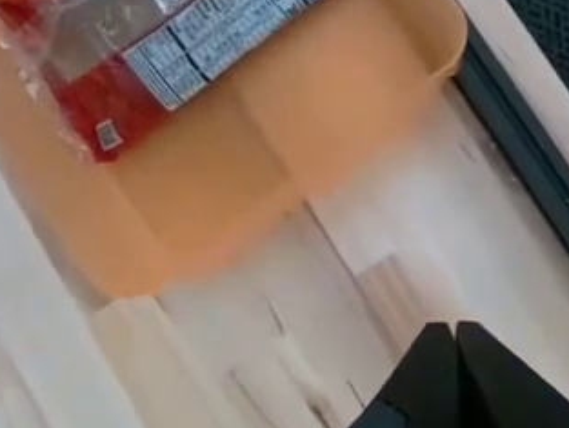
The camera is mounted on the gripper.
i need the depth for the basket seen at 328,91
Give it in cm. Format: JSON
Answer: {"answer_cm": 31.6}
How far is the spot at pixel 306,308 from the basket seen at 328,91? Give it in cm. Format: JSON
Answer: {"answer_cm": 11.5}
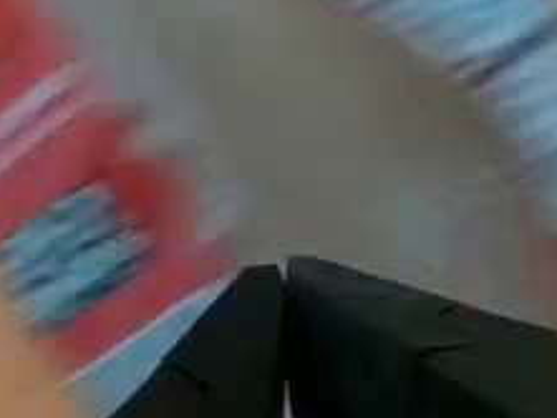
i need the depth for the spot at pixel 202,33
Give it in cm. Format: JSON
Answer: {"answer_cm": 13.6}
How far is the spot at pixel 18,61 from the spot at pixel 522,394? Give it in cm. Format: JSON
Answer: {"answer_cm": 10.7}
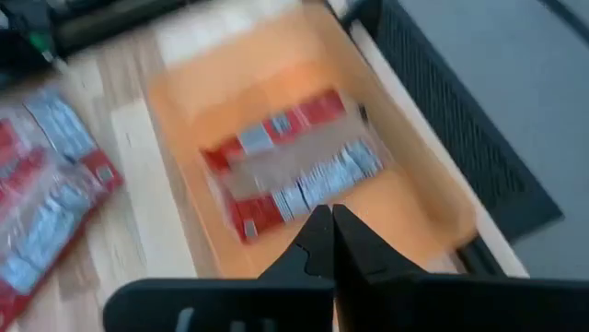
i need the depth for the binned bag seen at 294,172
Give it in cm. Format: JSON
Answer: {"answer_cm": 29.5}
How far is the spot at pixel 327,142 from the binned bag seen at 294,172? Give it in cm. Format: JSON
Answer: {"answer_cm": 4.8}
